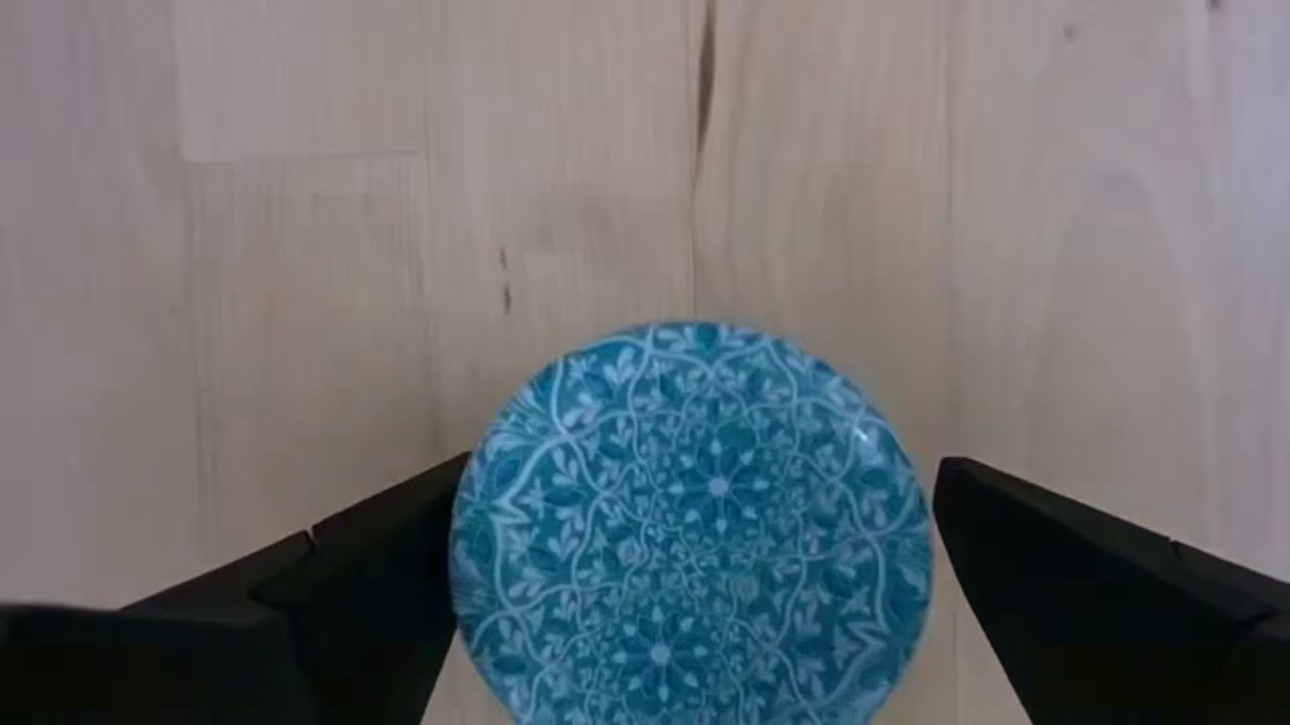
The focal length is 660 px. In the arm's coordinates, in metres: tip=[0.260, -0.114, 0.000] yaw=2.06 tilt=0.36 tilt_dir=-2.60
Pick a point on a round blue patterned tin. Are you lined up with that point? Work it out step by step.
Round blue patterned tin: pixel (692, 550)
Going straight down, the gripper lands at: (711, 483)
Offset right in the picture ~ -0.004 m
Offset up in the picture ~ -0.005 m
Picture right, in the arm's axes = (cos(yaw), sin(yaw)) = (cos(2.06), sin(2.06)) = (-0.470, 0.883)
Picture up, in the arm's axes = (-sin(yaw), cos(yaw)) = (-0.883, -0.470)
Move = offset right * picture right + offset up * picture up = -0.004 * (-0.470, 0.883) + (-0.005) * (-0.883, -0.470) = (0.006, -0.001) m
Target = tip + move = (0.260, -0.114) + (0.006, -0.001) = (0.266, -0.115) m
Length of the move = sqrt(0.006**2 + (-0.001)**2) = 0.006 m
Lined up (within 0.02 m)? 0.006 < 0.02, so yes
